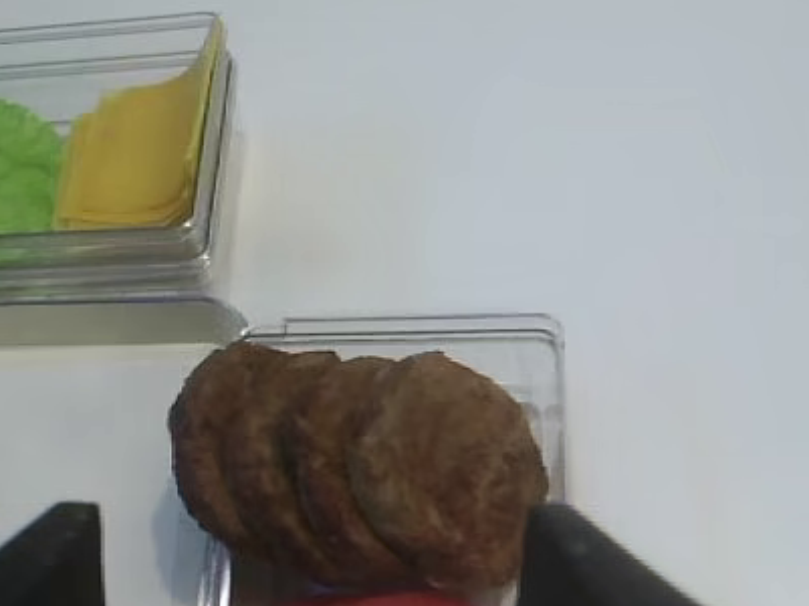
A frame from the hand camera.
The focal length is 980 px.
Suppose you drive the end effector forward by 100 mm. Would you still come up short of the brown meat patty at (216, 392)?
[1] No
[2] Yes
[2] Yes

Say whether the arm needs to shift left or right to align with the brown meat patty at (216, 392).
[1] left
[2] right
[1] left

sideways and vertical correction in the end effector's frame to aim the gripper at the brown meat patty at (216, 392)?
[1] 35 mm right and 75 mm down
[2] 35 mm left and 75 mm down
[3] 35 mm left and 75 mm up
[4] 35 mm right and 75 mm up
[2] 35 mm left and 75 mm down

